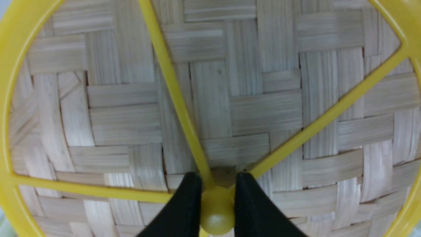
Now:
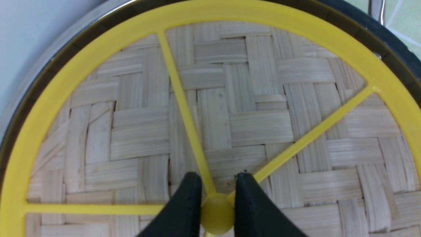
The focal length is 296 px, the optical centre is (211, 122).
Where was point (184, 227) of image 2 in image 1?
on the gripper
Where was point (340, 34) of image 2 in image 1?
out of view
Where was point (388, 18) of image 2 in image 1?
out of view
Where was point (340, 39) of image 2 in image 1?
out of view
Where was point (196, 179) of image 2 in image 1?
on the gripper
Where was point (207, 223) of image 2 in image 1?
moved
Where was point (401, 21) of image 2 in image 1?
out of view
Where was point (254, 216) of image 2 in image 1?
on the gripper
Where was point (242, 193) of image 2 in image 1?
on the gripper
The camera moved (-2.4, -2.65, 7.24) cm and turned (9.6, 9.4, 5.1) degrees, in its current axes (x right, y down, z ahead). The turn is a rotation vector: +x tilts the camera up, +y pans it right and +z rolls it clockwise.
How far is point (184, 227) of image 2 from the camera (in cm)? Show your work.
Same point in image 1: it moves with the camera, so can't triangulate
Estimated depth ≈ 7.8 cm
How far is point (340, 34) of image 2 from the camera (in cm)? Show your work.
Same point in image 1: out of view, so can't triangulate
Estimated depth ≈ 15.0 cm
